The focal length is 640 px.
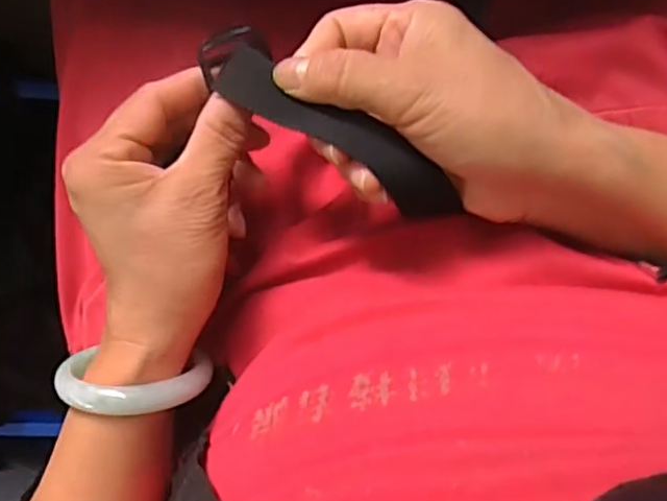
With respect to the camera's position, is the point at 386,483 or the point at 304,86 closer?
the point at 386,483

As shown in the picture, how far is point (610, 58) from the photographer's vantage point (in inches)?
14.42

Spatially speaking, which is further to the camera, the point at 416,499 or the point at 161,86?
the point at 161,86

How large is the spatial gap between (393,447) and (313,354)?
55mm

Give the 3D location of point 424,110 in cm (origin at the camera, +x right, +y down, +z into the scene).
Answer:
(3.4, -5.2, 24.0)

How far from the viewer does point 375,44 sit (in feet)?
0.90

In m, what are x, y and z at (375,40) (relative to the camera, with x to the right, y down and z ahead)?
(0.018, -0.089, 0.272)

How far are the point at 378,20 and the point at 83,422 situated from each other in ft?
0.71

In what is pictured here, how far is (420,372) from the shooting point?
237 mm

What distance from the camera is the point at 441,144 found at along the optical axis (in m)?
0.24

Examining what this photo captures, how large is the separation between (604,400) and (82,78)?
307 mm

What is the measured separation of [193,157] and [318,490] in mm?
141

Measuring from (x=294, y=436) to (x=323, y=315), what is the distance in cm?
5.3

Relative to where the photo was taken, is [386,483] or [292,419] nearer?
[386,483]

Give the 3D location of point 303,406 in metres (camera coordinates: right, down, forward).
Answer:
(-0.012, 0.060, 0.247)

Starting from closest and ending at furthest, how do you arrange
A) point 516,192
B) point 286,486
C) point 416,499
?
point 416,499 → point 286,486 → point 516,192

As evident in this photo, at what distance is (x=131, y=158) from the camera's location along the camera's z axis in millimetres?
264

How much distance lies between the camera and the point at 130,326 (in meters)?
0.27

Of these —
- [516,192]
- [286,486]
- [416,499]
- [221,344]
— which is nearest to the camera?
[416,499]

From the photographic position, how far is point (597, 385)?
224 mm

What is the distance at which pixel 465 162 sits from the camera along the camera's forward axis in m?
0.25

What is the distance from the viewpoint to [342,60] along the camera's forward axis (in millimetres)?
248

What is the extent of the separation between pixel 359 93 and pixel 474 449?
0.445ft
